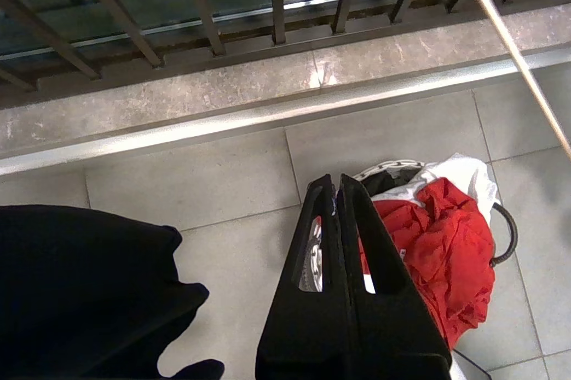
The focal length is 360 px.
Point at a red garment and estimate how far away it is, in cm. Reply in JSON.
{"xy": [440, 231], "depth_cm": 66.4}
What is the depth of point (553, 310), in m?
1.089
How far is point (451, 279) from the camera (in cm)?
66.8
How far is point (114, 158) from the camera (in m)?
1.030
